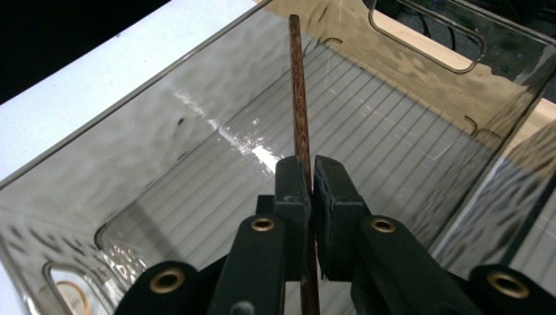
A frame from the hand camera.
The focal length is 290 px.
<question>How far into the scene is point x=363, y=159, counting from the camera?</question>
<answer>Its depth is about 206 mm.</answer>
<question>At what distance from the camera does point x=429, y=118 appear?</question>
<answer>Maybe 219 mm.</answer>
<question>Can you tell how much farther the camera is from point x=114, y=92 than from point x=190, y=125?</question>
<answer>Around 51 mm deeper.</answer>
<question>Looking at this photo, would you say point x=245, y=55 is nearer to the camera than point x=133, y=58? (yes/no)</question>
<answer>yes</answer>
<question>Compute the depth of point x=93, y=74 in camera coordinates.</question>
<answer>Depth: 258 mm.</answer>
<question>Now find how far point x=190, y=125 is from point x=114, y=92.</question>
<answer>Approximately 103 mm.</answer>
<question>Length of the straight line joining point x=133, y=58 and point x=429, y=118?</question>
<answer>Roughly 263 mm.</answer>
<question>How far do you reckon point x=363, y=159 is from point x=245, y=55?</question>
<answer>Roughly 111 mm in a straight line.</answer>
